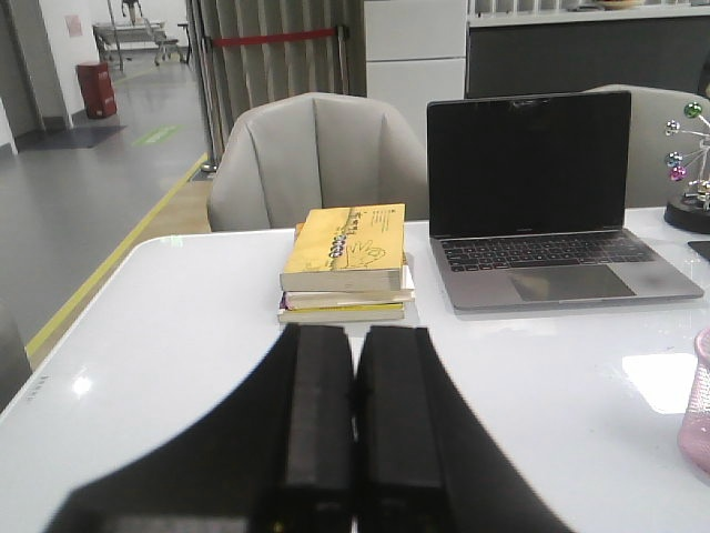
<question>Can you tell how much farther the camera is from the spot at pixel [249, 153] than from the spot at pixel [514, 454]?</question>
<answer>Roughly 0.665 m.</answer>
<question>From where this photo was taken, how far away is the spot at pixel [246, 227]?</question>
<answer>Roughly 1.108 m.</answer>
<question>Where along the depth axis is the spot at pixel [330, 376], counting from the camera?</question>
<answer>Roughly 0.098 m.</answer>
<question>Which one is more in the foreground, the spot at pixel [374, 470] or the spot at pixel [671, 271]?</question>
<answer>The spot at pixel [374, 470].</answer>
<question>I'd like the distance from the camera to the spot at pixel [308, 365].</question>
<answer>Roughly 0.101 m.</answer>
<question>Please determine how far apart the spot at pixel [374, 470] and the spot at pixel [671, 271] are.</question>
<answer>Roughly 0.758 m.</answer>
